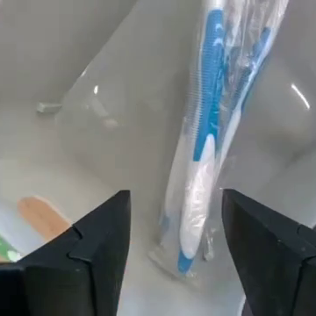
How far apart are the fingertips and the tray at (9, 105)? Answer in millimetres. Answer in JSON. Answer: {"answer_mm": 90}
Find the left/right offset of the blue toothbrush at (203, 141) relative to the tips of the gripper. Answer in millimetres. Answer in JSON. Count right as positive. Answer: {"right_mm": 9}
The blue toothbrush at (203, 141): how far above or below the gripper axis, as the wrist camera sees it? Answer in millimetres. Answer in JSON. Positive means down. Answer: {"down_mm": -18}
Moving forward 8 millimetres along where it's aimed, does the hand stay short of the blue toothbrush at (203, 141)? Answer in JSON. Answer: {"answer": true}
